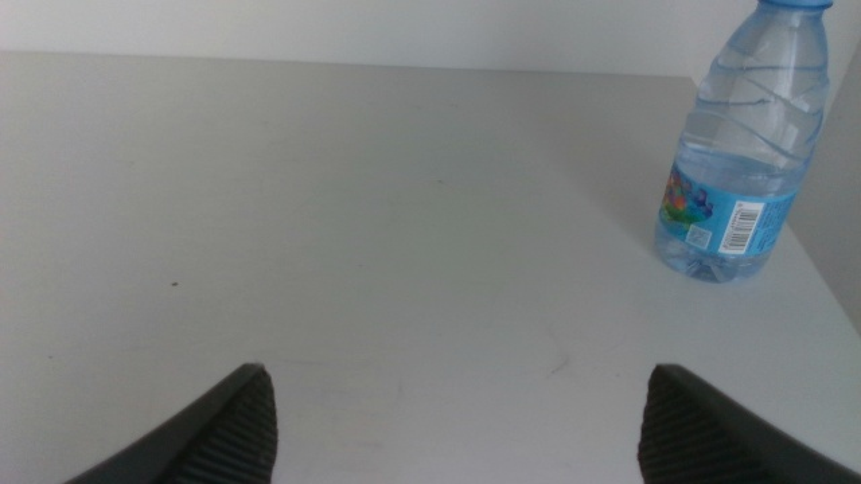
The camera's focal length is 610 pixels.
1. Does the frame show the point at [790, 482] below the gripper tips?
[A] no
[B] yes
[B] yes
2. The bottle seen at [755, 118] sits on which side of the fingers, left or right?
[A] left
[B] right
[B] right
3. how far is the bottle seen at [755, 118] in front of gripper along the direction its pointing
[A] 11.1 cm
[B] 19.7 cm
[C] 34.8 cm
[B] 19.7 cm
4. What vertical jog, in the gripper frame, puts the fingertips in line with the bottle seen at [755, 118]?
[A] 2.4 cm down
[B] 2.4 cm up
[B] 2.4 cm up
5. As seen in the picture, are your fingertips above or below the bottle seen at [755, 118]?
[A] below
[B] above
[A] below
